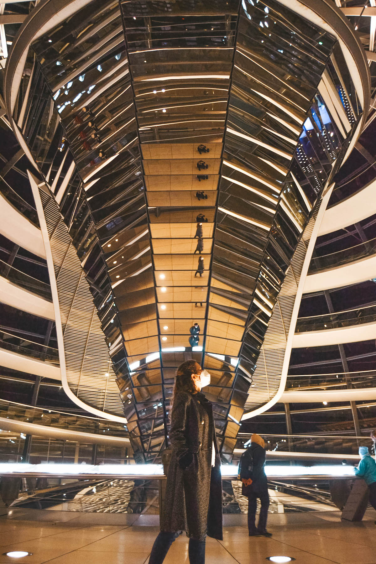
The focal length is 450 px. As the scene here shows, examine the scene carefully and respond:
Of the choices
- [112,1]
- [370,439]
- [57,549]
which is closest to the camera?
[57,549]

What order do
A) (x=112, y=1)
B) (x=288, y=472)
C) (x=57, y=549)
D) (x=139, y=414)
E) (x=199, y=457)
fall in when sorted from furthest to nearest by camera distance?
1. (x=139, y=414)
2. (x=288, y=472)
3. (x=112, y=1)
4. (x=57, y=549)
5. (x=199, y=457)

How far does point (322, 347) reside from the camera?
32.8 m

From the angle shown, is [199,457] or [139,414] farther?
[139,414]

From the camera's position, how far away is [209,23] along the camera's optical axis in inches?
314

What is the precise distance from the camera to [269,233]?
1109 cm

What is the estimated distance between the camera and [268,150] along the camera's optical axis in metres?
9.70

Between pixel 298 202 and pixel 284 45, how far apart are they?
3798 millimetres

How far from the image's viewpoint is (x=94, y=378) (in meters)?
16.8

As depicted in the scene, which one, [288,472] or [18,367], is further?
[18,367]

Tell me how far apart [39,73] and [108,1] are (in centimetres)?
206

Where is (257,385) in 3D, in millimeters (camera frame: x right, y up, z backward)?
(2825, -4210, -18062)

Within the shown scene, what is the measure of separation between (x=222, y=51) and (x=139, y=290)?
19.9 feet

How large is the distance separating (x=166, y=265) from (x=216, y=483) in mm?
8315

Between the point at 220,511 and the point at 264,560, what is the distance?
48.4 inches

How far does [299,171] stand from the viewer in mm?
10289

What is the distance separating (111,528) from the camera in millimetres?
6168

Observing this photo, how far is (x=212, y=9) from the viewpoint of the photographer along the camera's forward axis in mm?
7766

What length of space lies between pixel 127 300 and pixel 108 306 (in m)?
0.69

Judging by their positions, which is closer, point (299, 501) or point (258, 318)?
point (299, 501)

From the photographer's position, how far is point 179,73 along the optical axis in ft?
28.0

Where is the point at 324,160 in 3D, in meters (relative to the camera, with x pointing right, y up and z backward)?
(3.21, 2.85, -10.45)

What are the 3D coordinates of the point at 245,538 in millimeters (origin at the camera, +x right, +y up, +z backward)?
(706, -3167, -5504)
